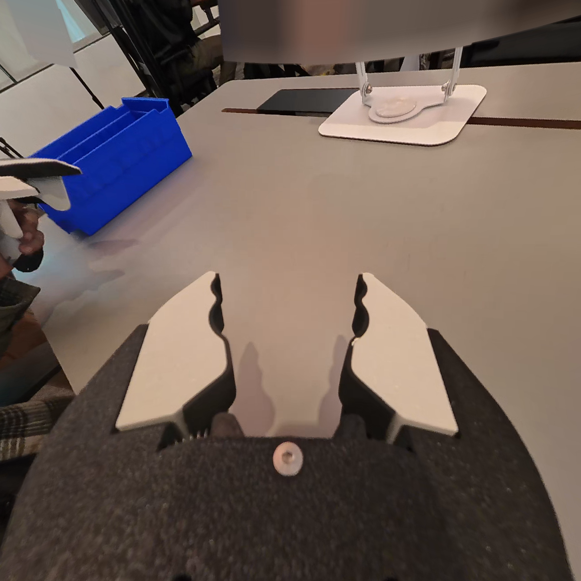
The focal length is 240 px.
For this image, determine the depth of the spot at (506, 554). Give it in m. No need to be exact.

Approximately 0.04 metres.

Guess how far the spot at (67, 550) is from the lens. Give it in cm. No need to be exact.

About 4 centimetres.

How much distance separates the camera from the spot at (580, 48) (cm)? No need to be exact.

About 70 centimetres.

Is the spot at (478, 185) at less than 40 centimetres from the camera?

Yes.

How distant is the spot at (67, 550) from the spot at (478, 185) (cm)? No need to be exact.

About 39 centimetres.

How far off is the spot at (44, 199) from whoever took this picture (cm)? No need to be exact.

30 centimetres or so.

